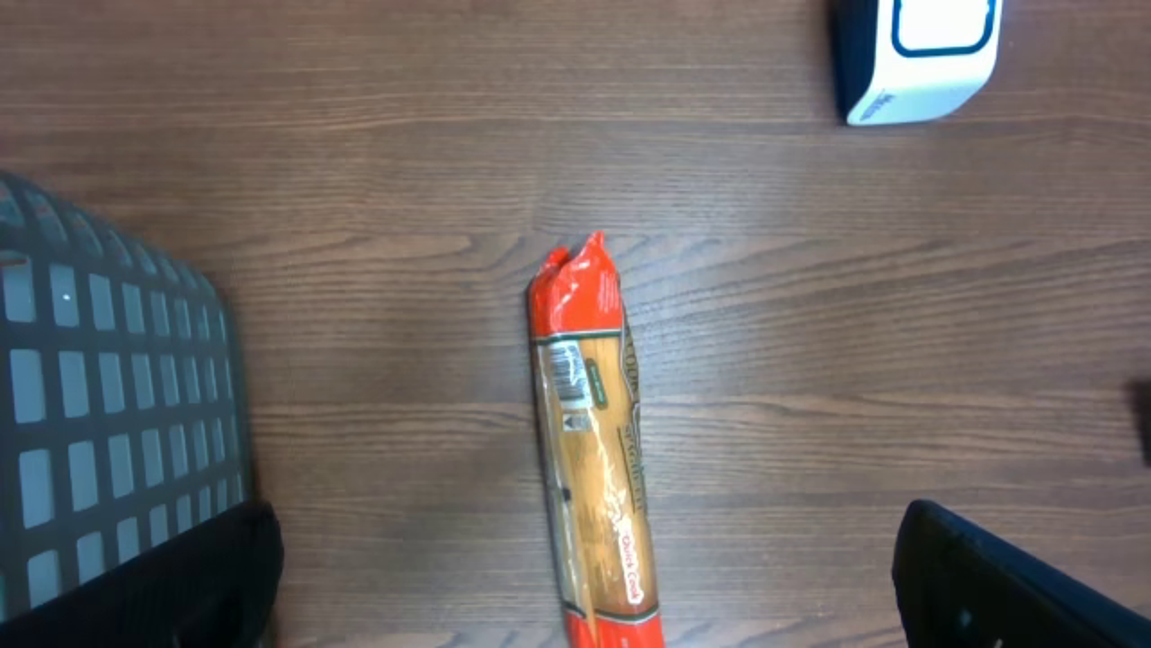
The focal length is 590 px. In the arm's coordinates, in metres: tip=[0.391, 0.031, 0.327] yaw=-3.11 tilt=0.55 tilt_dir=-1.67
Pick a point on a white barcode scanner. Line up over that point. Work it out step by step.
White barcode scanner: at (918, 45)
Going straight down, the gripper lands at: (542, 416)
Gap right in the image ~ 0.251 m
Gap up in the image ~ 0.253 m
Image right, in the arm's axes = (cos(yaw), sin(yaw)) = (cos(-3.11), sin(-3.11)) = (-1.000, -0.032)
Image up, in the arm's axes = (-sin(yaw), cos(yaw)) = (0.032, -1.000)
Move = gap right * image right + gap up * image up = 0.251 * (-1.000, -0.032) + 0.253 * (0.032, -1.000) = (-0.243, -0.261) m
Goal = tip + move = (0.391, 0.031) + (-0.243, -0.261) = (0.148, -0.230) m
Length of the move = sqrt((-0.243)**2 + (-0.261)**2) = 0.357 m
Lined up before moving (within 0.02 m)? 0.357 >= 0.02, so no
